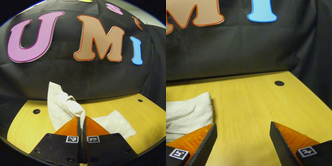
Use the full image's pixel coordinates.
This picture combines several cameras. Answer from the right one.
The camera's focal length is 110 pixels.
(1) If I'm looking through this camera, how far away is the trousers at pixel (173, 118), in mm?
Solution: Close to 316 mm.
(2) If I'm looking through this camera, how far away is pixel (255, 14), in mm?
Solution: Close to 451 mm.
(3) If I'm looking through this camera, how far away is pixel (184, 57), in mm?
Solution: Close to 465 mm.
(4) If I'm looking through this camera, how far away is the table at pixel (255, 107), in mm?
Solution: Close to 445 mm.
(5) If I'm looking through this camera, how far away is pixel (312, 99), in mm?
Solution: Close to 477 mm.
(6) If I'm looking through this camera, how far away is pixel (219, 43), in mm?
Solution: Close to 483 mm.
